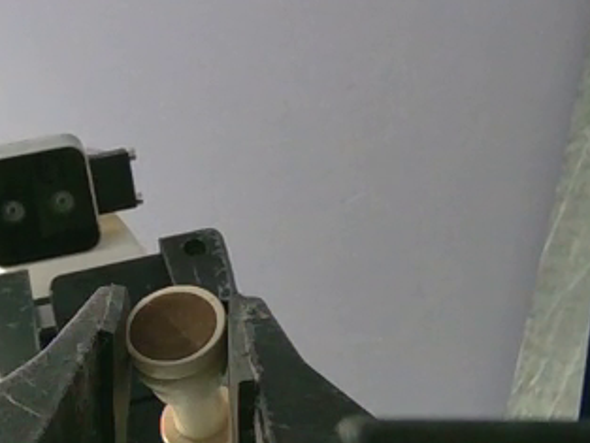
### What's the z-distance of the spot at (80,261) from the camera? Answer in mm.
approx. 295 mm

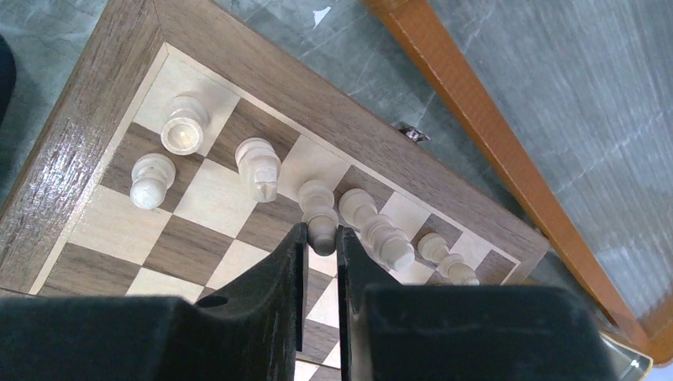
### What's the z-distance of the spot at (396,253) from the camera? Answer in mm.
approx. 142 mm

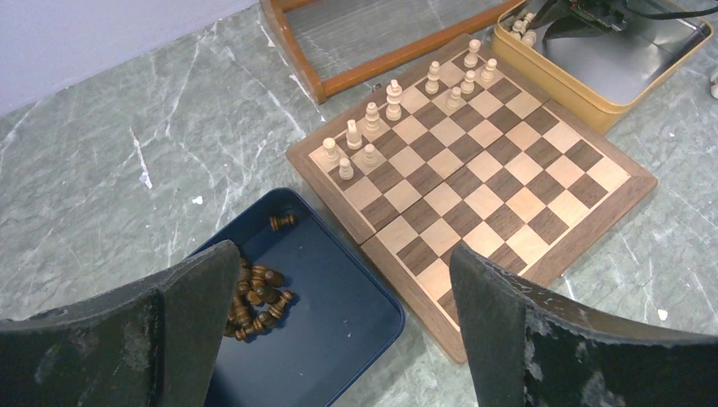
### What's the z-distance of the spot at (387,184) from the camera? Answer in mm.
approx. 397 mm

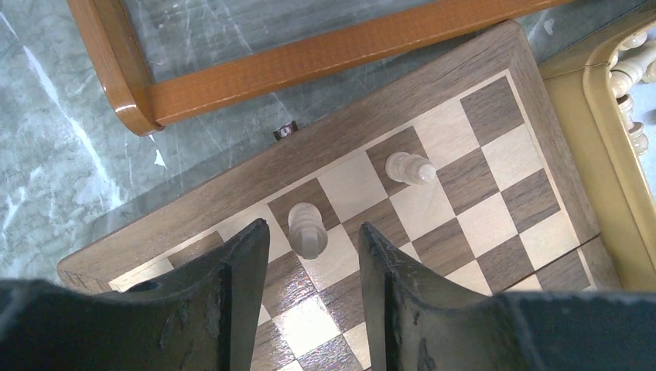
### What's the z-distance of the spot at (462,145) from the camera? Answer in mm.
approx. 192 mm

